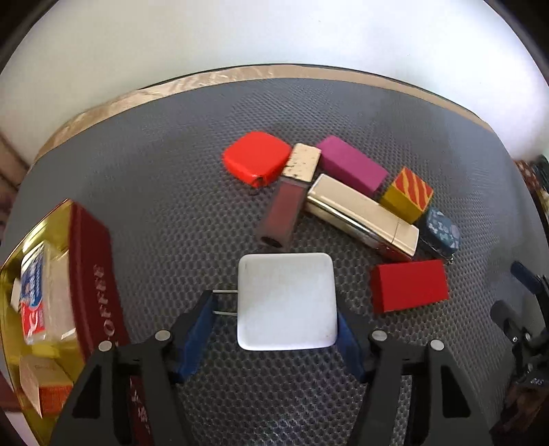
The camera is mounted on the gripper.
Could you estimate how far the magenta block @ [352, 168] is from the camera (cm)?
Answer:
~13.3 centimeters
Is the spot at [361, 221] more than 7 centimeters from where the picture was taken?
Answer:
yes
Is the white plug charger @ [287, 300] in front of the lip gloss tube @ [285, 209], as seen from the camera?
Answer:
yes
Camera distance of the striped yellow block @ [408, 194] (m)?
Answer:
~0.109 meters
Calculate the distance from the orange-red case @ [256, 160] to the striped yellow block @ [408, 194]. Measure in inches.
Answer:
~4.0 inches
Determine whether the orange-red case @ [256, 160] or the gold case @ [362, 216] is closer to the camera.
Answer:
the gold case
